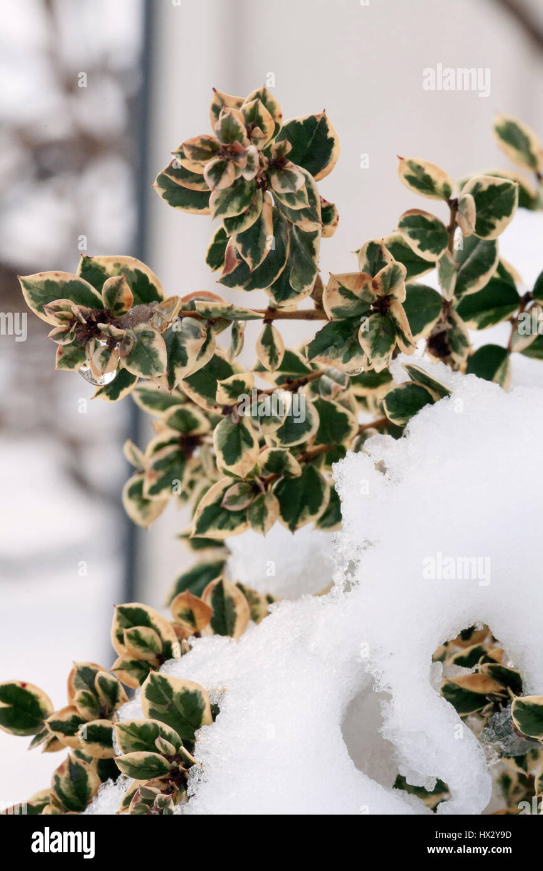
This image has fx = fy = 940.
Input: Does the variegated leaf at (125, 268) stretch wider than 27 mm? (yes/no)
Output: no
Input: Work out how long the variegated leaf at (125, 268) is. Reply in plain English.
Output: The length of the variegated leaf at (125, 268) is about 28 mm.
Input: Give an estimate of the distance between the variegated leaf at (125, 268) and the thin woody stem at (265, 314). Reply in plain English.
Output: The straight-line distance between the variegated leaf at (125, 268) and the thin woody stem at (265, 314) is 45 mm.
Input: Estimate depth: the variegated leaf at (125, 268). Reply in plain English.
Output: The camera is separated from the variegated leaf at (125, 268) by 290 mm.
